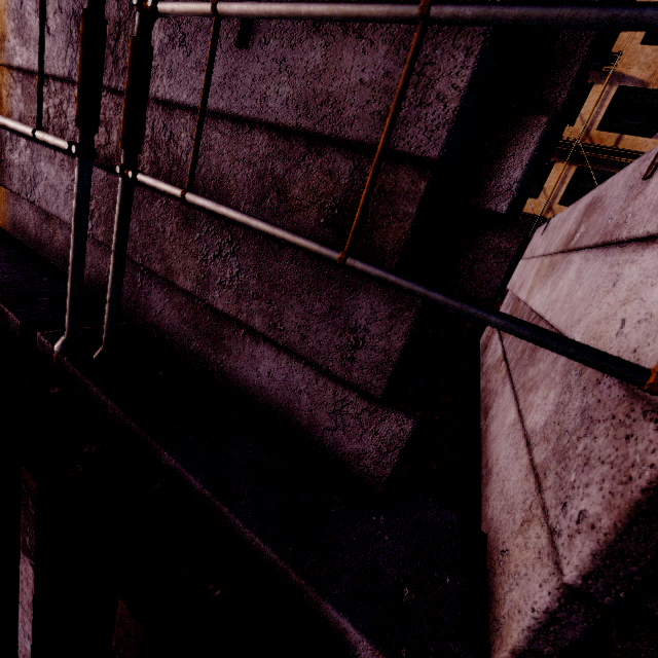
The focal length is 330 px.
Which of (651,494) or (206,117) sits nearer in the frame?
(651,494)

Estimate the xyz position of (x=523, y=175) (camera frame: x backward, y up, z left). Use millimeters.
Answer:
(-1333, 623, -789)

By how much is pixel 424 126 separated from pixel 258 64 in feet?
2.28

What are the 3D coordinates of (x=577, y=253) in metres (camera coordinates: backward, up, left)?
(-1.72, 0.39, -1.30)

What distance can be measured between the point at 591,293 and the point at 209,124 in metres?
1.67

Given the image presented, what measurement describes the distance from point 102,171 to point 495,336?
3325 mm

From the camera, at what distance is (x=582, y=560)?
2.13 ft

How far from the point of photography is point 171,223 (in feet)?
4.95

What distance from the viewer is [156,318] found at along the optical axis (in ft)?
5.55

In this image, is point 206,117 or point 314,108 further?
point 206,117

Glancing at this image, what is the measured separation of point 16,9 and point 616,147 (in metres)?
22.9

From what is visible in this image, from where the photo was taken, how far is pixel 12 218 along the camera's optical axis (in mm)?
2395

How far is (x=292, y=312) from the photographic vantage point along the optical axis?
4.08 ft

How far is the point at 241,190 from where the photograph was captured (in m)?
1.33

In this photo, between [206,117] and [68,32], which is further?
[68,32]

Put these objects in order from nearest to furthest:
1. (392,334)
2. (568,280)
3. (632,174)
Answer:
(392,334)
(632,174)
(568,280)

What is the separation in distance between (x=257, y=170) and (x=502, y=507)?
1534mm

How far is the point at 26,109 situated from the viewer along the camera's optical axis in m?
2.13

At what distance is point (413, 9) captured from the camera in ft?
2.12

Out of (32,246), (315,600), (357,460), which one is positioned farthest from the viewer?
(32,246)

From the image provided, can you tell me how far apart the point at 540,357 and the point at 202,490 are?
152 cm

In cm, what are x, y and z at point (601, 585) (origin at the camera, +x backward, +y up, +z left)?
(-64, -50, -53)

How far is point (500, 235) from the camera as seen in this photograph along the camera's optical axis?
1.47m
